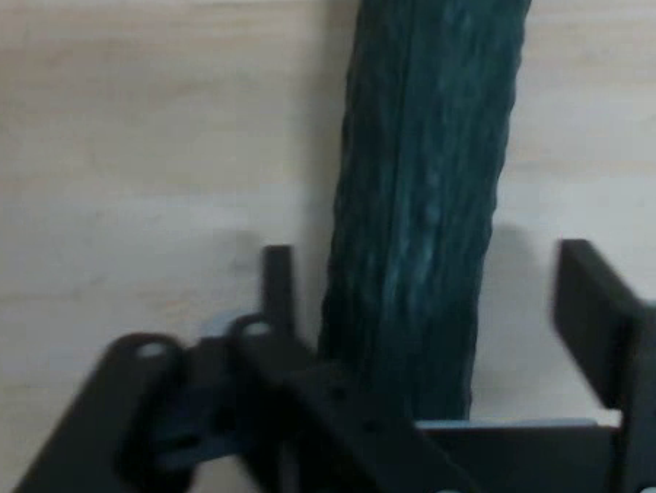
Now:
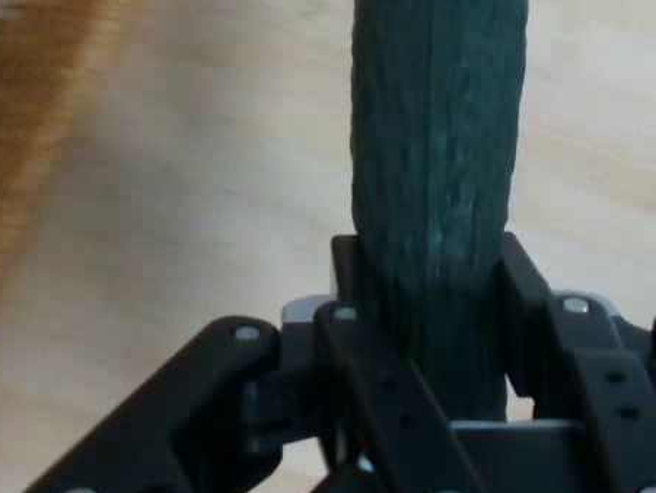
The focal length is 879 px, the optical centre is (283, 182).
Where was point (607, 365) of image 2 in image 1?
on the gripper
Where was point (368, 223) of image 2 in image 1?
moved
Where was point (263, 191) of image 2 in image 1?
[66, 277]
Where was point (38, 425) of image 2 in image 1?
out of view
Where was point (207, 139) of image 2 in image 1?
out of view
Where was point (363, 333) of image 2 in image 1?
on the gripper
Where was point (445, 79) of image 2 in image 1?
moved
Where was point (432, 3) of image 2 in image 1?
moved
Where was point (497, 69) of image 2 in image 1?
moved
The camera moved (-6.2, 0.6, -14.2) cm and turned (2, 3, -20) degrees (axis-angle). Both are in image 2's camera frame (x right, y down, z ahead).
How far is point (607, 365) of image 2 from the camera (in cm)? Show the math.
Same point in image 1: it moves with the camera, so can't triangulate
Estimated depth ≈ 12.3 cm
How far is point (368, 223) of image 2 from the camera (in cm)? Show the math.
Same point in image 1: it moved, so can't triangulate
Estimated depth ≈ 17.5 cm
